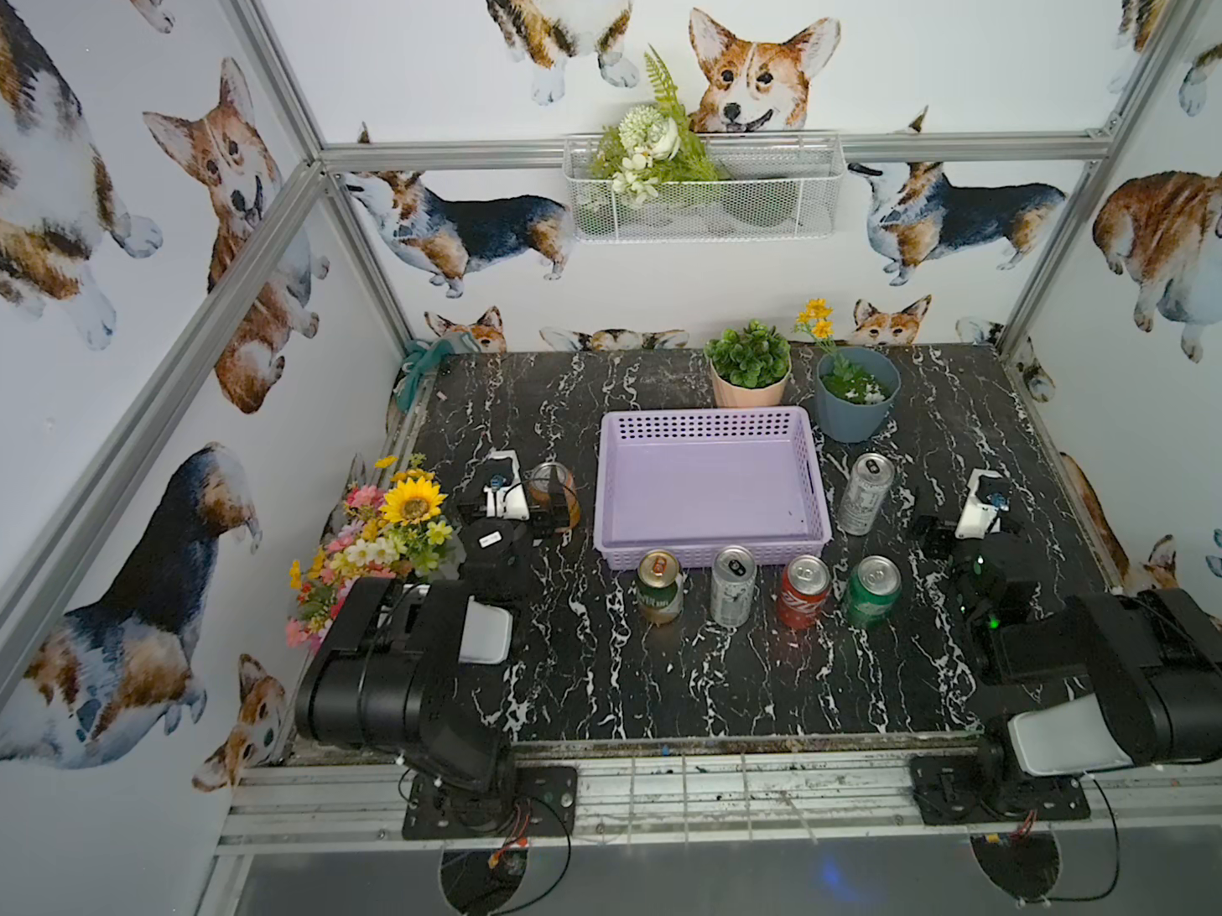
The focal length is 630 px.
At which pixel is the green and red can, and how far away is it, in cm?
(660, 582), 82.4 cm
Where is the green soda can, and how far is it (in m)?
(875, 583), 0.814 m
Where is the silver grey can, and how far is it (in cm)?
(732, 597), 80.4 cm
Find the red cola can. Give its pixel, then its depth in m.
(806, 580), 0.816 m
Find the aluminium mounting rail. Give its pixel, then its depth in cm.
(838, 798), 76.4 cm
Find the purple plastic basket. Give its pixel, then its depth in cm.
(697, 486), 104.1 cm
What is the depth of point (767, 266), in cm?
113.5
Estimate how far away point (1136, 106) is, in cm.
89.1
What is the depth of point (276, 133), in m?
0.873
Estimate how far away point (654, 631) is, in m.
0.896
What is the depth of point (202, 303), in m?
0.716
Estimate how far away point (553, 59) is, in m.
0.863
